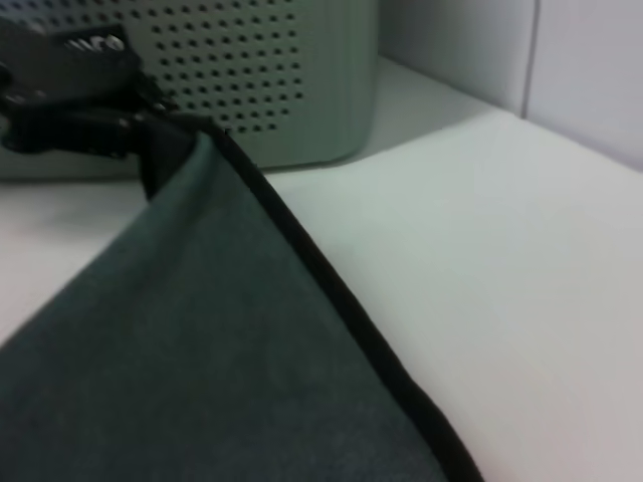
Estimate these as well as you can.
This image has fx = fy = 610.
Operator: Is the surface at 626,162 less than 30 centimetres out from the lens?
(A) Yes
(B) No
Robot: B
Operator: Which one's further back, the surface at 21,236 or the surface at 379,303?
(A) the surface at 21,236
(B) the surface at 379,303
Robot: A
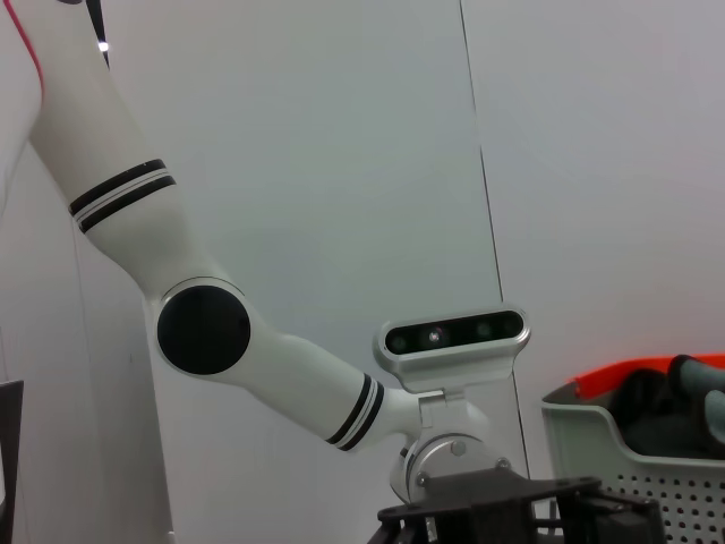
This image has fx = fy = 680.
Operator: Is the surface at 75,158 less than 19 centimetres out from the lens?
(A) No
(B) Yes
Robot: A
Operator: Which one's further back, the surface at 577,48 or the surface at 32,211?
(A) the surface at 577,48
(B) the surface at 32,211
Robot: B
